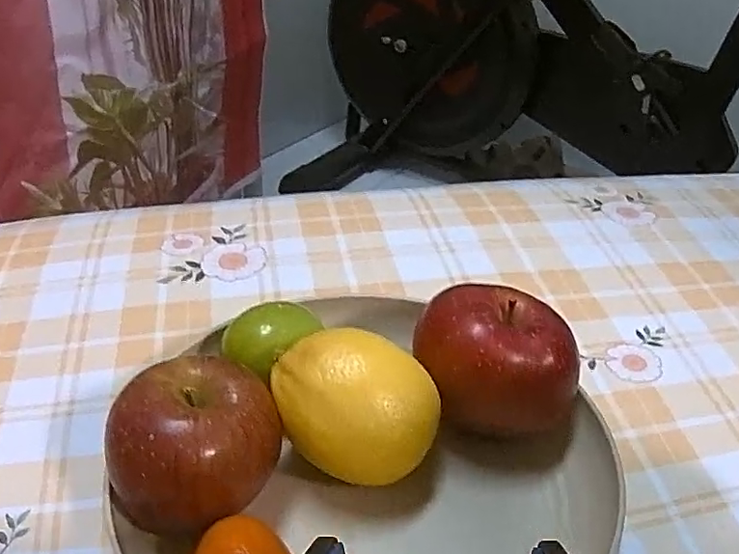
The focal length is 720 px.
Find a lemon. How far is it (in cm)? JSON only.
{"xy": [360, 408], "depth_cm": 25.1}
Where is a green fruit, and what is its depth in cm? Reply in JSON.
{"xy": [258, 335], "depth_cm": 28.0}
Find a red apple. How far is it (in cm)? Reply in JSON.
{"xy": [194, 430], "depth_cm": 22.7}
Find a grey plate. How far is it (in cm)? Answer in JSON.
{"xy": [440, 543], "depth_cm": 26.7}
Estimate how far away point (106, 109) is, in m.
0.72
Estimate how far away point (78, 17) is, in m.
0.62
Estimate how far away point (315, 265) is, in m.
0.40
